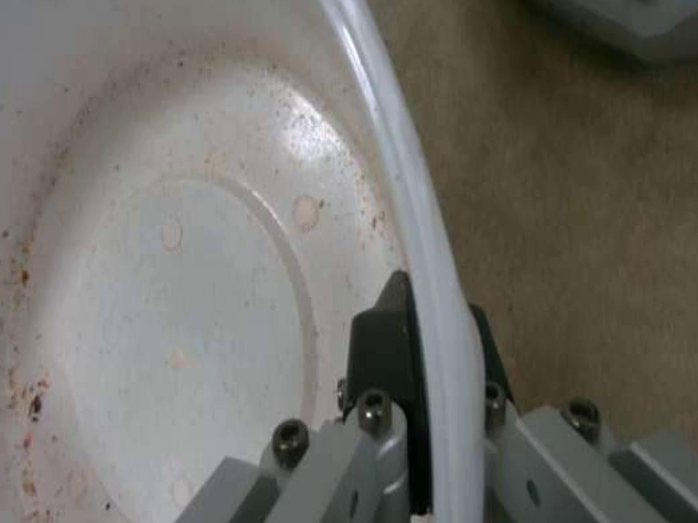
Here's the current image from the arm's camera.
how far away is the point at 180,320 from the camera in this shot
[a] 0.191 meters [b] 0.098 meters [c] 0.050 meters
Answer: [a] 0.191 meters
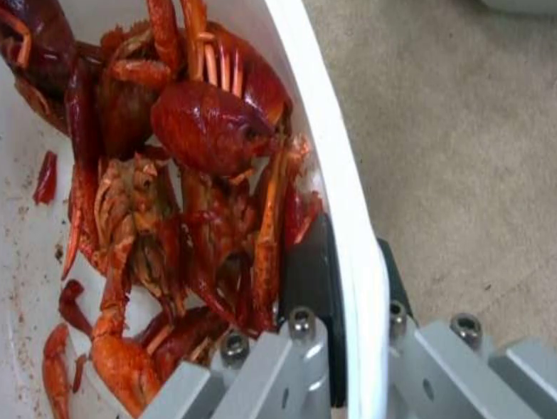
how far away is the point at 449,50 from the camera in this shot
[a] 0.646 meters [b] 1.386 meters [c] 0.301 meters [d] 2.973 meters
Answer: [a] 0.646 meters
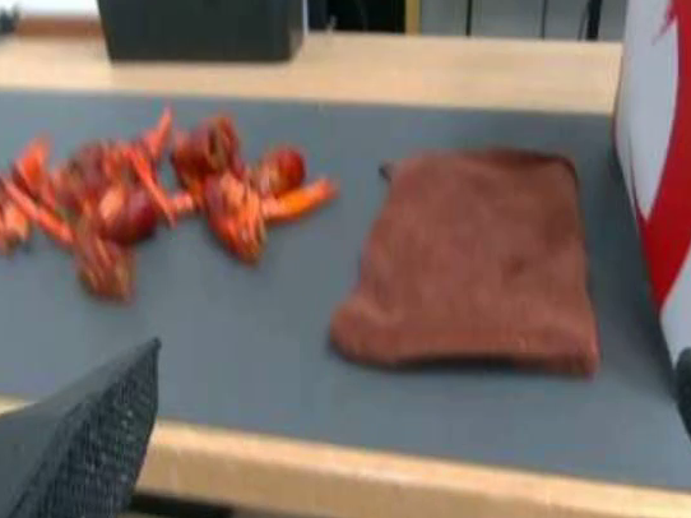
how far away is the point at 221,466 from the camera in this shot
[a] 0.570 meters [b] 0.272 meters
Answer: [b] 0.272 meters
